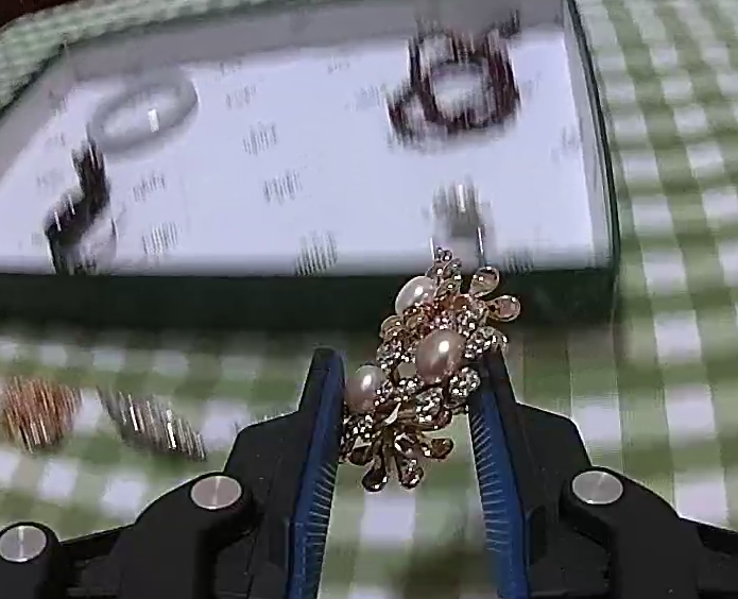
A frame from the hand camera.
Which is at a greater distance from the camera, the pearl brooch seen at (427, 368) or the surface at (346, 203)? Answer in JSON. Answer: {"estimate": "surface at (346, 203)"}
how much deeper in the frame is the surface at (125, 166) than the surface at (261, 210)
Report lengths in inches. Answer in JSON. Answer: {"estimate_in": 1.9}
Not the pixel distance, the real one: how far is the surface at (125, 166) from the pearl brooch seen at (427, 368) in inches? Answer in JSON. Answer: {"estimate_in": 10.0}
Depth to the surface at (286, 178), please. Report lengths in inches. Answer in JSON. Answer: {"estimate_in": 11.2}
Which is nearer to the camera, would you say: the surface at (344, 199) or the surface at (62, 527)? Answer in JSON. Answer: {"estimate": "surface at (62, 527)"}
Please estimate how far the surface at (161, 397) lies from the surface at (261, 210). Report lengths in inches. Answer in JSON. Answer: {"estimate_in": 3.7}
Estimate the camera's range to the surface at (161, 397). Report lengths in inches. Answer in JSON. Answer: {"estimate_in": 8.7}
